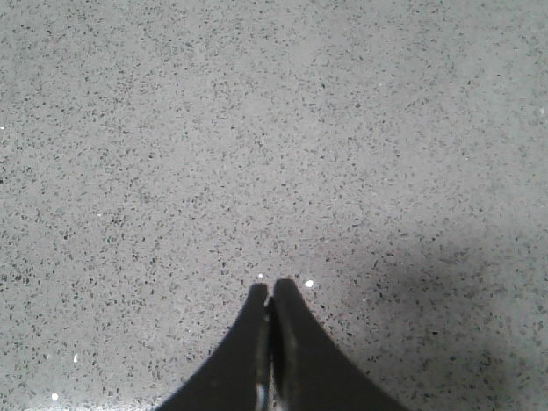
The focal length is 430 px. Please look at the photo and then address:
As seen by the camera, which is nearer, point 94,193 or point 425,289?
point 425,289

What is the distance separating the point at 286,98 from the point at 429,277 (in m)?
0.143

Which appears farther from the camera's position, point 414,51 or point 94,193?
point 414,51

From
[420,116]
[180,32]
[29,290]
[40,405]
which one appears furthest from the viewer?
[180,32]

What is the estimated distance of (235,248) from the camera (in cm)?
25.6

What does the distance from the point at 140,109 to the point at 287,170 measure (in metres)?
0.109

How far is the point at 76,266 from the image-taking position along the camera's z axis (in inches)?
10.12

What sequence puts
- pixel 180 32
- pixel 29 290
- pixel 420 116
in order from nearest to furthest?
pixel 29 290
pixel 420 116
pixel 180 32

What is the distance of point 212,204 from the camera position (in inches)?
10.45

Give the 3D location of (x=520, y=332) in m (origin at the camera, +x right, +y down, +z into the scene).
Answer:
(0.130, 0.067, 0.233)

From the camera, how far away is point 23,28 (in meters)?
0.319

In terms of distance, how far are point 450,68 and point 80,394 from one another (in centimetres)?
29.7

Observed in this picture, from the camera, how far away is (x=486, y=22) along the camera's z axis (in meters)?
0.300

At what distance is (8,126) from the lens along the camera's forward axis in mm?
291

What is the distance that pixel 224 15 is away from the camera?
0.313 metres

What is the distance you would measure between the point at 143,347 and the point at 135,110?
152 millimetres

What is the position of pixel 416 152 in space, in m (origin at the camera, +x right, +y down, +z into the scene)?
(0.089, -0.033, 0.270)

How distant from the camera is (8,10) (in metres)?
0.325

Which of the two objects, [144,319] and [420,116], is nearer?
[144,319]

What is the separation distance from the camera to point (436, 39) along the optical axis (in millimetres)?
297

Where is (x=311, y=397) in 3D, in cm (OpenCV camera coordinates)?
(0.6, 2.9, 6.6)

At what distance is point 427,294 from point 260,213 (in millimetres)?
105
